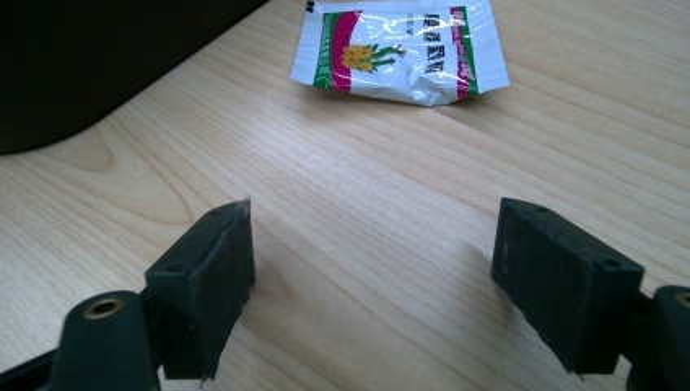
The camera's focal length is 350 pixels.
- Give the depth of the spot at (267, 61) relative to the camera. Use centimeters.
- roughly 15.0 cm
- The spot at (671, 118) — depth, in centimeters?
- roughly 13.5 cm
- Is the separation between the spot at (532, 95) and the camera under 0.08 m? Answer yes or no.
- no
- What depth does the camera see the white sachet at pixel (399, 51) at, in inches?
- roughly 5.5 in
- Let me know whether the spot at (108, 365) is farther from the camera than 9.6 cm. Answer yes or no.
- no
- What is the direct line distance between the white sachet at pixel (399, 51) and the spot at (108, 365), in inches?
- roughly 5.3 in
